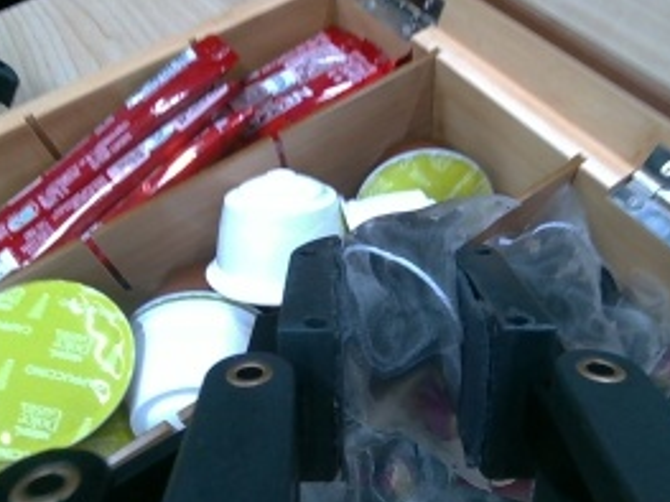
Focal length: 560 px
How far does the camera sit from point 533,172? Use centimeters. 18.5cm
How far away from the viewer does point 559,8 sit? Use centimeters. 32.5cm
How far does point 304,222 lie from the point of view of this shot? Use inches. 6.7in
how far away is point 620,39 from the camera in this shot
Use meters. 0.306m
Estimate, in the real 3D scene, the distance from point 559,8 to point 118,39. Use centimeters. 27.6cm
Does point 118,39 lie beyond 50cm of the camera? no
